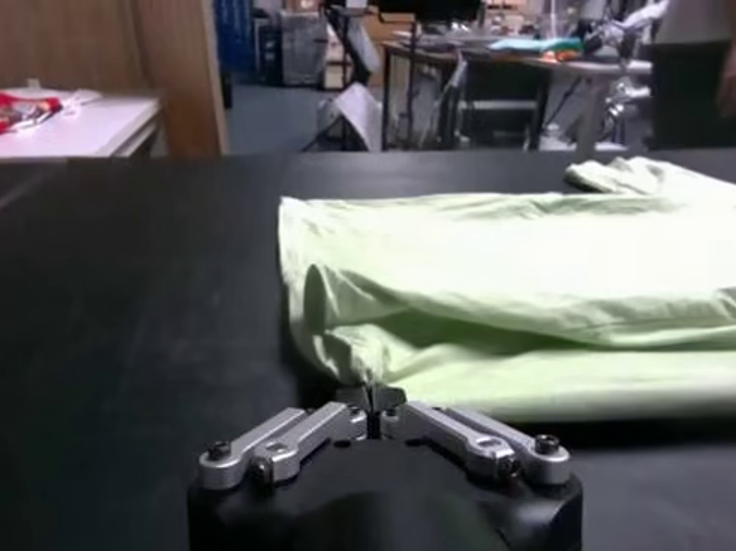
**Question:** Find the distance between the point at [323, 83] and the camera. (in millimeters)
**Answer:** Maybe 5959 millimeters.

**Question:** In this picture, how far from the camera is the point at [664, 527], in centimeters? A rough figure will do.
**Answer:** Approximately 19 centimeters.

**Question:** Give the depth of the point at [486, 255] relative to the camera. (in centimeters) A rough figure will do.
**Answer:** The point at [486, 255] sits about 37 centimeters away.

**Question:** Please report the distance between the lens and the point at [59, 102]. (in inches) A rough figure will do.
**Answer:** I'd say 33 inches.

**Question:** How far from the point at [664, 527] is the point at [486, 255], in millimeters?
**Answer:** Roughly 213 millimeters.

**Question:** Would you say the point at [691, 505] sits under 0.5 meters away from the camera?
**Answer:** Yep

